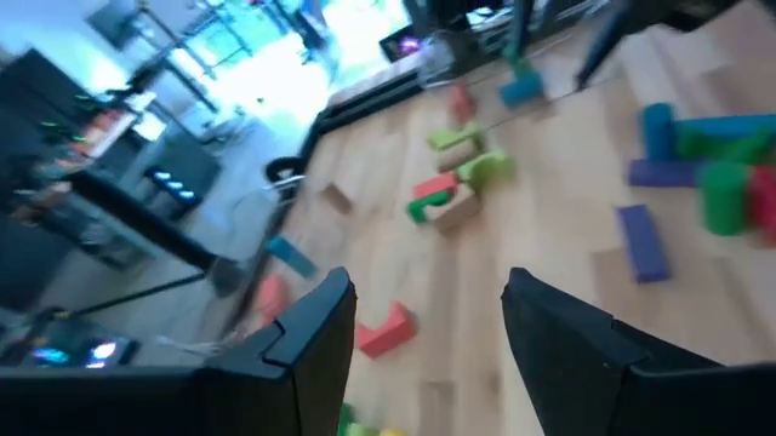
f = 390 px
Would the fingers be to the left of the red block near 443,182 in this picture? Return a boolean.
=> true
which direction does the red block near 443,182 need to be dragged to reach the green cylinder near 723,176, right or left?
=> right
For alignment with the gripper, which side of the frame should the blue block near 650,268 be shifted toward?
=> left
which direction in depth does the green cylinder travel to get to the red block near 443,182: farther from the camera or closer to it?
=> farther
